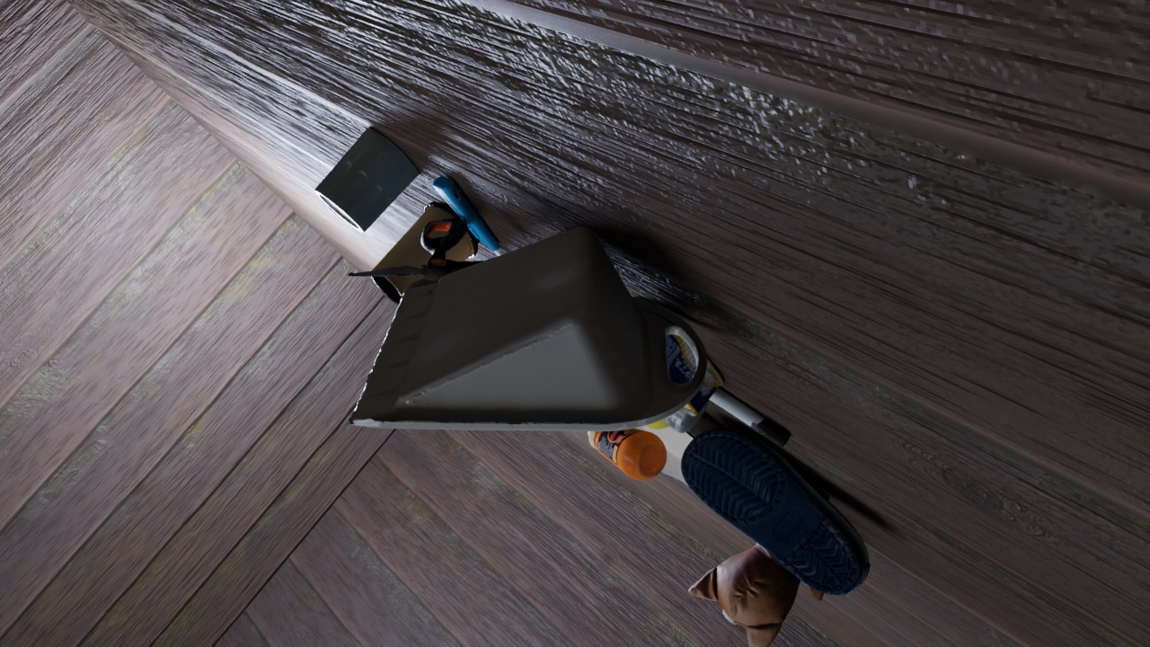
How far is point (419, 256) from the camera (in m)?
1.044
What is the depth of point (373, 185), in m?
0.999
